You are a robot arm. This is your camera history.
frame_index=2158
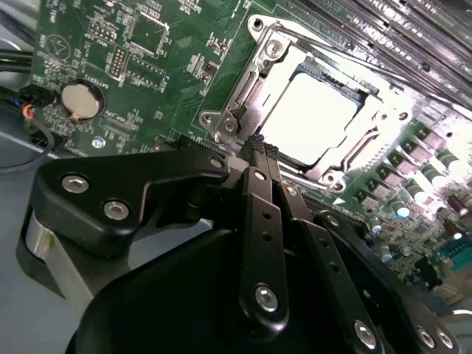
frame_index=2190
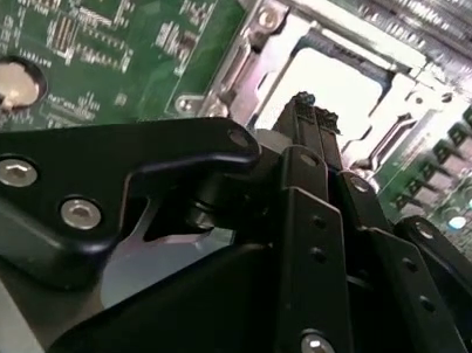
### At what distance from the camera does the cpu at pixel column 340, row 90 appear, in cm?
18.1

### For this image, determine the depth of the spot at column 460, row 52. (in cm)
17.3

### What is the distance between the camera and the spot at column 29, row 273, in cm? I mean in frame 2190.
7.2

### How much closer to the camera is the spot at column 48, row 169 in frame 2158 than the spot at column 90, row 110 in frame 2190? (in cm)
13.3

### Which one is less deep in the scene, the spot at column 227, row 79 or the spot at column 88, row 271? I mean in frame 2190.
spot at column 88, row 271

